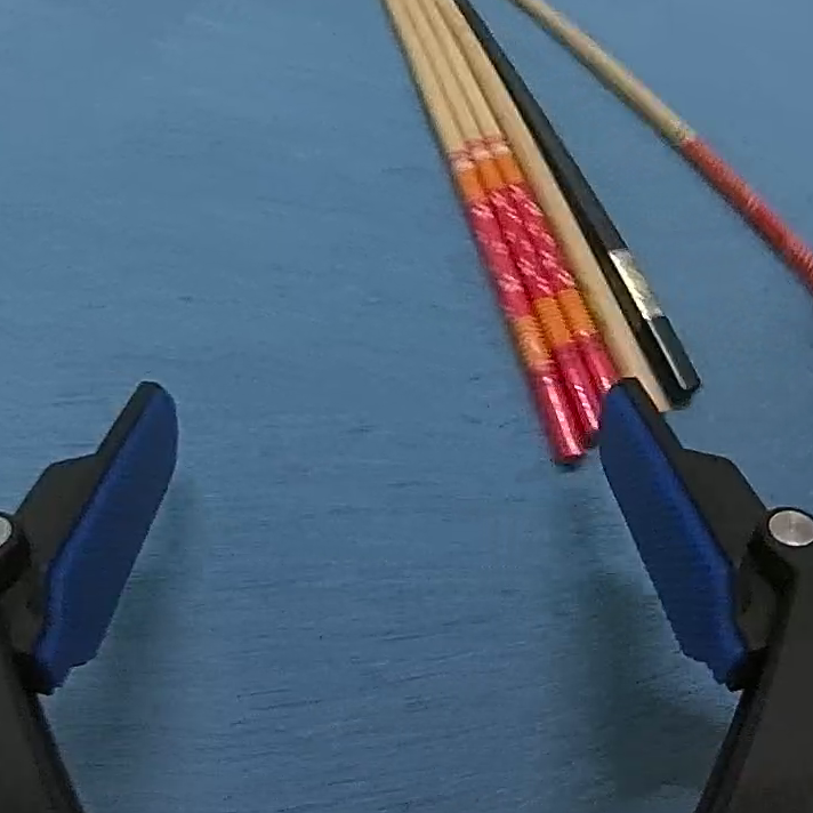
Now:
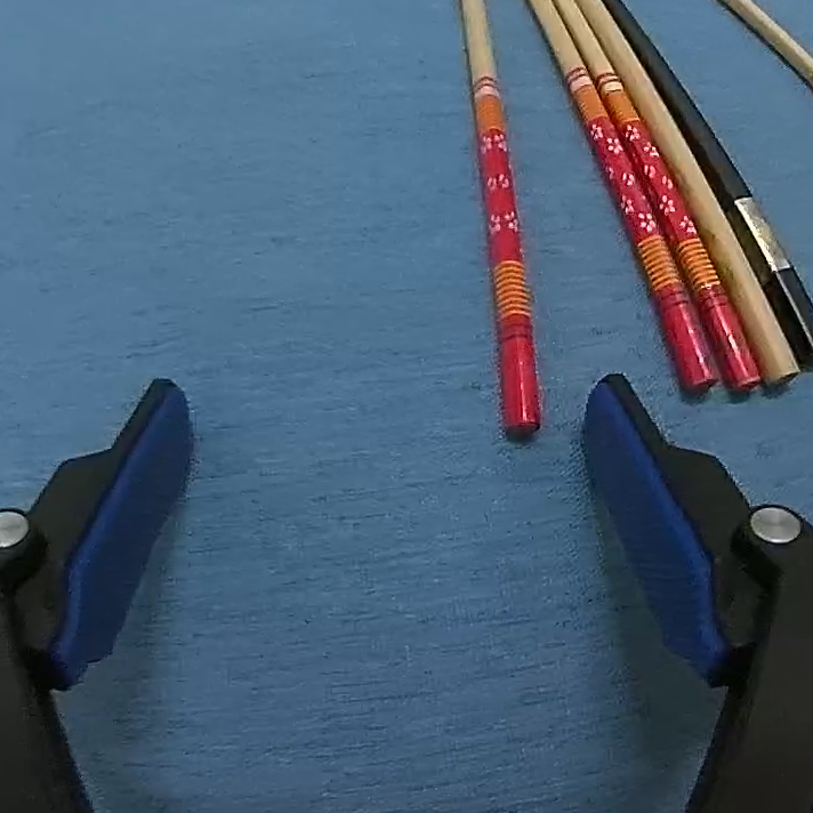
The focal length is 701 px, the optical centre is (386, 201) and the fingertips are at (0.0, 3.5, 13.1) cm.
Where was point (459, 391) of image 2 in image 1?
[376, 431]
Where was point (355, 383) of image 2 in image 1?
[282, 424]
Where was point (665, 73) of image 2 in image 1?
[548, 135]
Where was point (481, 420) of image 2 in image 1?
[397, 458]
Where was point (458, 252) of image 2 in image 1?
[362, 305]
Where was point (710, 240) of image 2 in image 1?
[585, 291]
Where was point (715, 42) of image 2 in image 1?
[591, 108]
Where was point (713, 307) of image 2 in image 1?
[587, 353]
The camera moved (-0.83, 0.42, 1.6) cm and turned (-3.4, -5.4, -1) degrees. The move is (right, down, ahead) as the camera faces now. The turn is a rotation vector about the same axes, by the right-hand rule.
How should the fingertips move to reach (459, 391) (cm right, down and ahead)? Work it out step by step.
In image 1: (376, 431)
Lens distortion: too large to triangulate
Depth by eye ≈ 12.2 cm
Right of the camera = (x - centre x) · depth / focal length = (459 - 386) · 12.2 / 701 = 1.3 cm
Down from the camera = (y - centre y) · depth / focal length = (391 - 201) · 12.2 / 701 = 3.3 cm
From the fingertips = (right, down, depth) - fingertips = (1.3, 3.3, 12.2) - (0.0, 3.5, 13.1) = (1.3, -0.2, -0.9) cm
Is that point where the fingertips would close? yes
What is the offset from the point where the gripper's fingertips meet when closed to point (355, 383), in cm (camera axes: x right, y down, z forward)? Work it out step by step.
In image 1: (282, 424)
Lens distortion: too large to triangulate
Depth by eye ≈ 12.3 cm
Right of the camera = (x - centre x) · depth / focal length = (355 - 386) · 12.3 / 701 = -0.5 cm
Down from the camera = (y - centre y) · depth / focal length = (383 - 201) · 12.3 / 701 = 3.2 cm
From the fingertips = (right, down, depth) - fingertips = (-0.5, 3.2, 12.3) - (0.0, 3.5, 13.1) = (-0.5, -0.3, -0.8) cm
Is that point where the fingertips would close? yes
